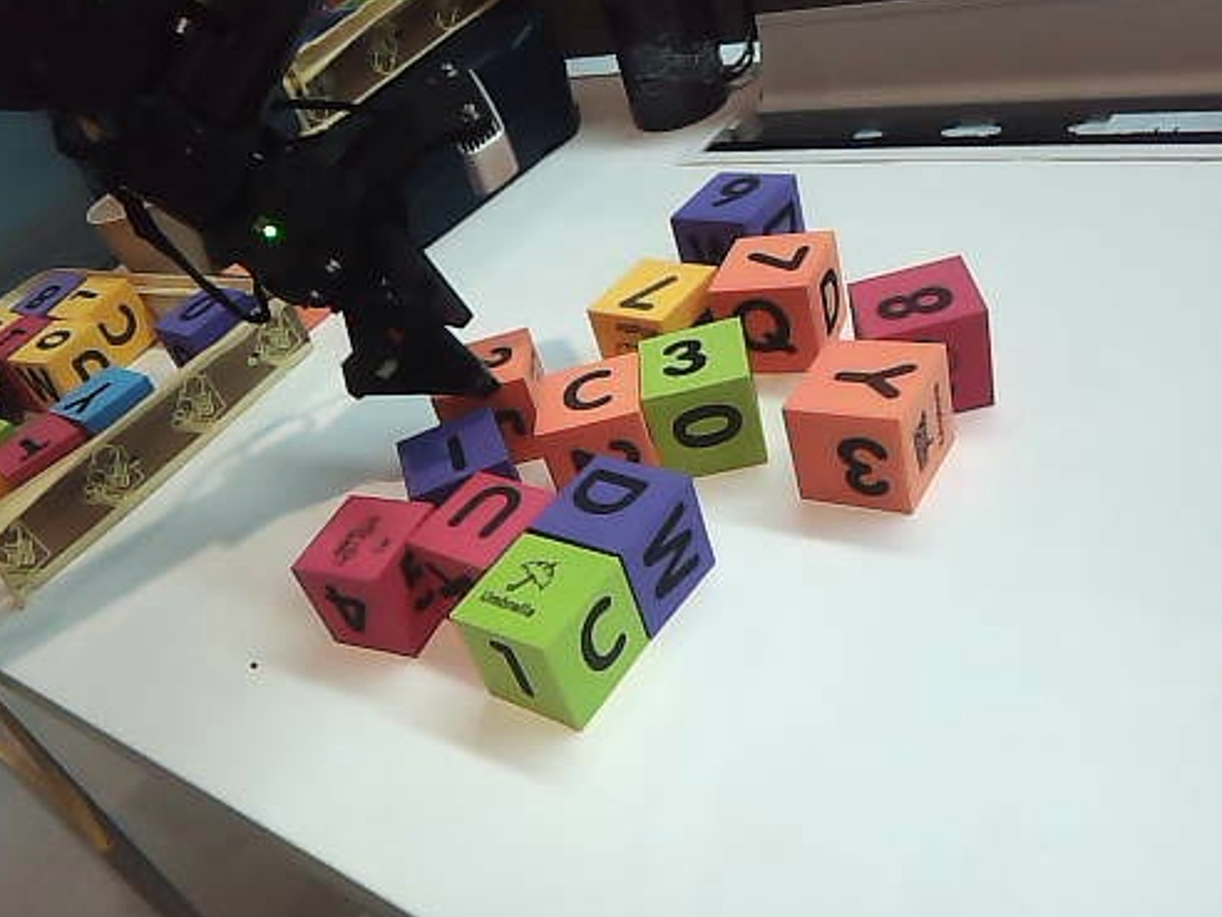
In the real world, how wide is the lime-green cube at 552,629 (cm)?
It measures about 6.8 cm.
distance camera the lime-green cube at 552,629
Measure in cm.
The camera is 42.1 cm from the lime-green cube at 552,629.
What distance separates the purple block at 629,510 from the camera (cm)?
I'd estimate 45.7 cm.
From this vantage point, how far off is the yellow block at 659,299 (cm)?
I'd say 57.2 cm.
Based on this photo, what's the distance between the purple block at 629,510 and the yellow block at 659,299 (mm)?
Straight line: 163 mm.
